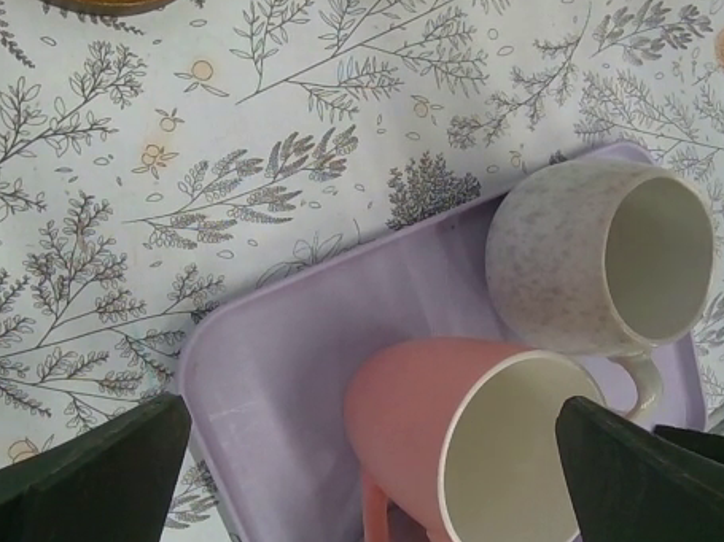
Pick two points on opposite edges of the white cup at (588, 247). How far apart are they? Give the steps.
Actual size ≈ 10.4 cm
Endpoints: (512, 191), (691, 325)
Apparent size = √((691 − 512)² + (325 − 191)²) = 224 px
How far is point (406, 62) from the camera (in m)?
0.301
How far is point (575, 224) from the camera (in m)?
0.262
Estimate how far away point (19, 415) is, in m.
0.236
